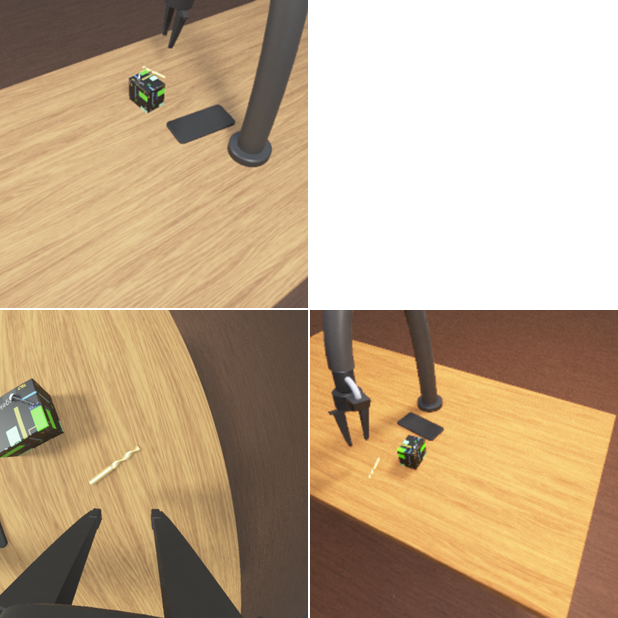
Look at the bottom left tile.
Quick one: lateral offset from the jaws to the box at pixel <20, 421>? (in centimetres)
10 to the left
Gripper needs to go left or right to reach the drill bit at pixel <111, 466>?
left
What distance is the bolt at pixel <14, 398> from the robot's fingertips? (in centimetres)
14
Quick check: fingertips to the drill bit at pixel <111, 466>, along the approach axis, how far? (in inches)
3
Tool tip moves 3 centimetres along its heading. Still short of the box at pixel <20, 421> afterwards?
No
